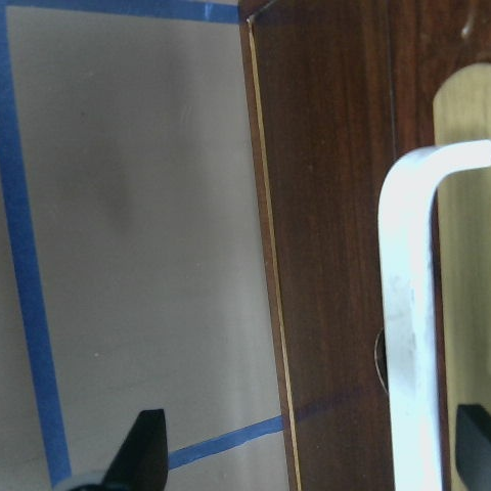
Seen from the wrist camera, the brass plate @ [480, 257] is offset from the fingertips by 4.9 cm to the right.
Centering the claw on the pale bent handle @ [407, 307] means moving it 2.4 cm to the right and 4.5 cm up.
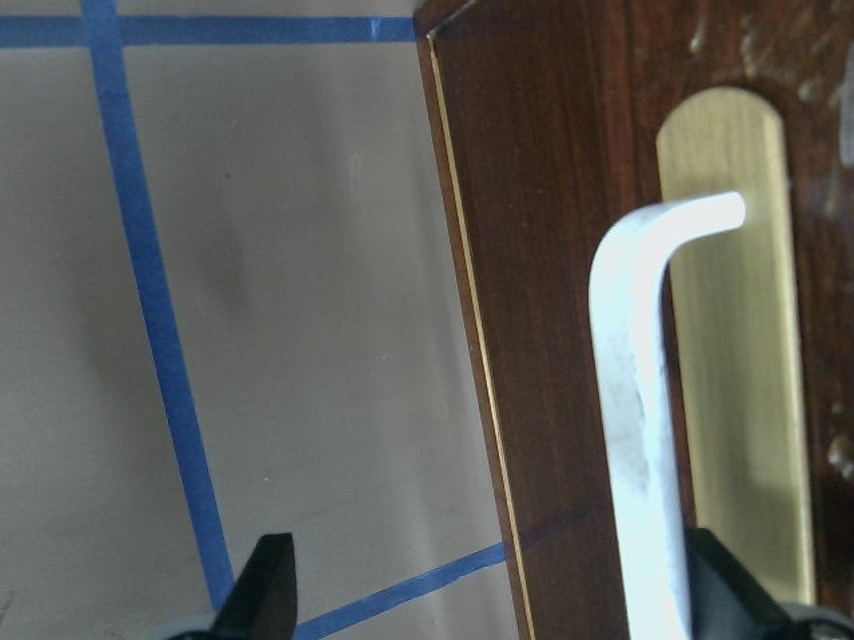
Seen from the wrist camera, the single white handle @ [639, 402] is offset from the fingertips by 3.2 cm to the right.
